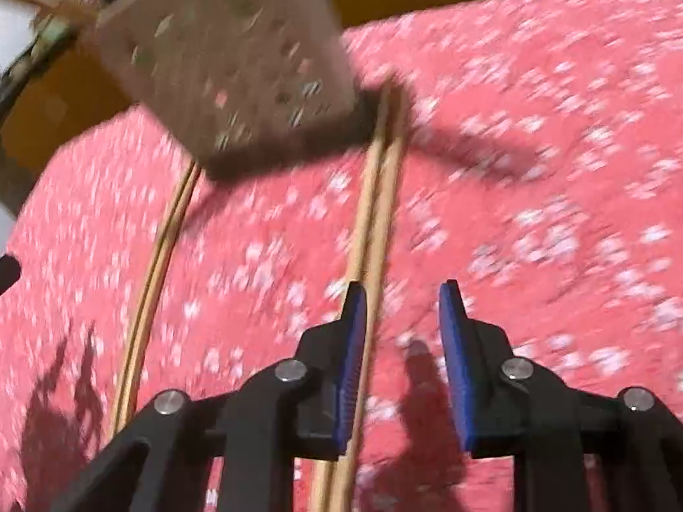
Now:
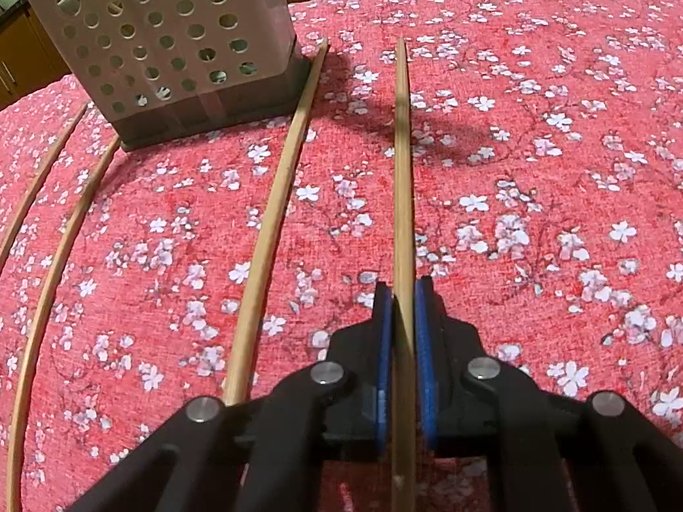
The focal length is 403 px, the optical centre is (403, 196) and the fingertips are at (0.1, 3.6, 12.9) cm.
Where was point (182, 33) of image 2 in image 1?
[257, 82]
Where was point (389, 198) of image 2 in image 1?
[457, 217]
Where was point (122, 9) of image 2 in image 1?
[197, 64]
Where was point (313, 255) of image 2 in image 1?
[396, 270]
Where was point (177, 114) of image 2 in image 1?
[259, 151]
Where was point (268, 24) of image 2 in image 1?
[334, 65]
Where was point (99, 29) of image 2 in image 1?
[176, 83]
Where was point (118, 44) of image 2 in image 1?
[196, 94]
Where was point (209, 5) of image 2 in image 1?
[280, 57]
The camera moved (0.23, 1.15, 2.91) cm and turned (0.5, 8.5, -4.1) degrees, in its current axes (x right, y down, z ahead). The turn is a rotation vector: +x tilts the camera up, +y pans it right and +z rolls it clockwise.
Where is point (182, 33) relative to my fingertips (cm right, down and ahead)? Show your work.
Match in image 1: (257, 82)
Lens distortion: too large to triangulate
Depth ≈ 16.2 cm
Right of the camera ≈ -10.7 cm
Down from the camera ≈ -7.8 cm
Offset = (right, down, depth) - fingertips = (-10.7, -7.8, 16.2) - (0.1, 3.6, 12.9) = (-10.8, -11.4, 3.3) cm
Would closing now pinch that exact spot? no
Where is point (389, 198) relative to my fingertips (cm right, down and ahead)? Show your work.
Match in image 1: (457, 217)
Lens distortion: small
Corrected for the turn = (457, 217) rotated by (-0.5, -8.5, 4.1) degrees = (395, 222)
Disparity in y = 222 - 198 = 24 px
Pixels from centre = 222 - 196 = 26 px
Depth = (focal length × move down - pixels from centre × move ahead) / disparity = (403 × 1.15 - 26 × 2.91) / 24 = (463.45 - 75.66) / 24 = 387.79 / 24 = 16.2 cm
Right of the camera = (x - centre x) × depth / focal length = (389 - 403) × 16.2 / 403 = -0.6 cm
Down from the camera = (y - centre y) × depth / focal length = (198 - 196) × 16.2 / 403 = 0.1 cm
Offset = (right, down, depth) - fingertips = (-0.6, 0.1, 16.2) - (0.1, 3.6, 12.9) = (-0.7, -3.5, 3.3) cm
Would closing now pinch that exact spot? no
